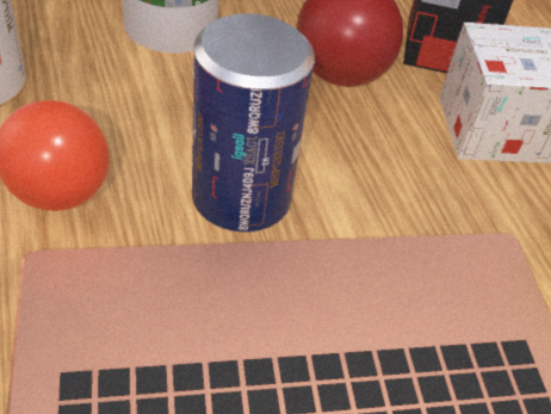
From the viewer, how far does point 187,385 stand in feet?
1.25

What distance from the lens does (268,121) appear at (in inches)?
15.98

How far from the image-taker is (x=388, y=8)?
21.54 inches

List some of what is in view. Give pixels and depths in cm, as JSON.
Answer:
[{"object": "can", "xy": [248, 119], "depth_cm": 40.3}, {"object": "box", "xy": [532, 94], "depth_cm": 50.5}]

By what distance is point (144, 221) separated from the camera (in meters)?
0.47

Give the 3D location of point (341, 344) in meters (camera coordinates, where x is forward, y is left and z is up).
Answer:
(0.410, -0.037, -0.078)

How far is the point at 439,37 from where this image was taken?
598mm

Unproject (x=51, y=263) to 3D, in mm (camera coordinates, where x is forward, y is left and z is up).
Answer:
(430, 129, -33)

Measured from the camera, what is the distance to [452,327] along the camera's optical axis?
0.42 m

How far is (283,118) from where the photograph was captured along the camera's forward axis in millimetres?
409

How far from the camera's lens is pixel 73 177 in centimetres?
43.5
